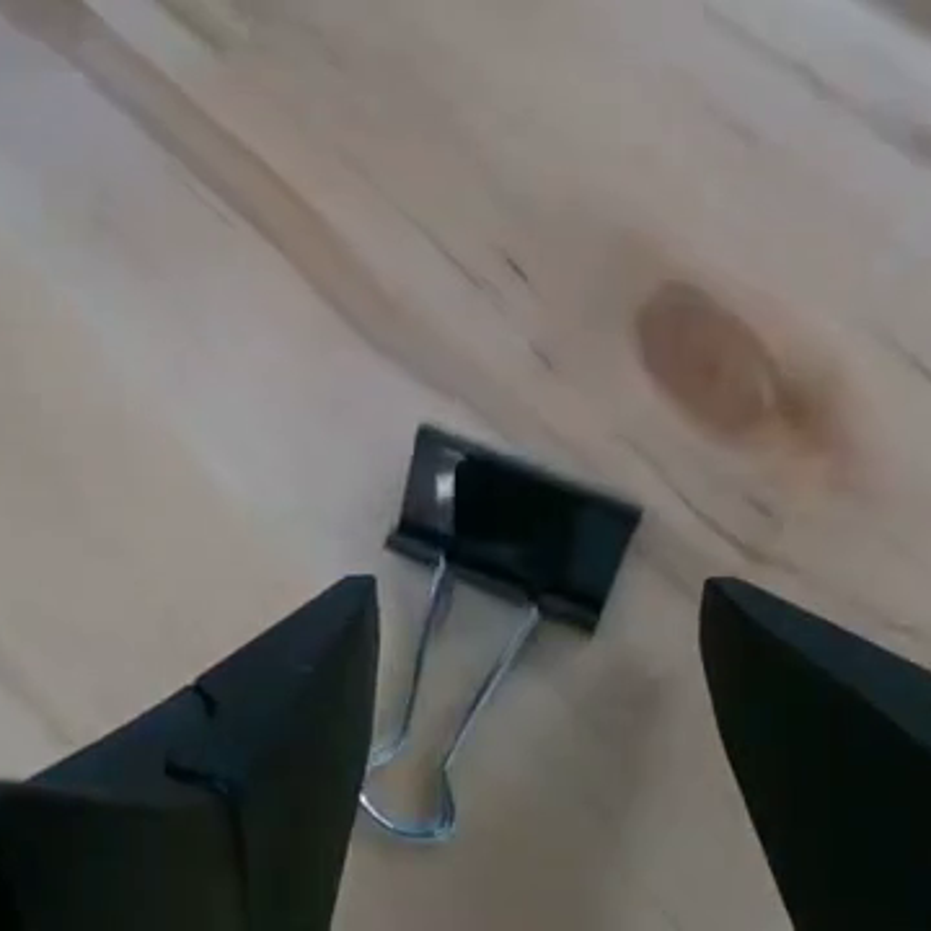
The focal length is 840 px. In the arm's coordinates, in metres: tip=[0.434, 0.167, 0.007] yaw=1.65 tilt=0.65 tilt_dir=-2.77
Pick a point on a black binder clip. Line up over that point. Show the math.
Black binder clip: at (515, 531)
Spot straight below the gripper: (560, 613)
Error right in the picture ≈ -0.006 m
Error up in the picture ≈ 0.013 m
Picture right, in the arm's axes = (cos(yaw), sin(yaw)) = (cos(1.65), sin(1.65)) = (-0.079, 0.997)
Picture up, in the arm's axes = (-sin(yaw), cos(yaw)) = (-0.997, -0.079)
Move = error right · picture right + error up · picture up = -0.006 · (-0.079, 0.997) + 0.013 · (-0.997, -0.079) = (-0.012, -0.007) m
Target = tip + move = (0.434, 0.167) + (-0.012, -0.007) = (0.422, 0.160) m
Distance to move = √((-0.012)² + (-0.007)²) = 0.014 m
Lined up already (within 0.02 m)? 0.014 < 0.02, so yes
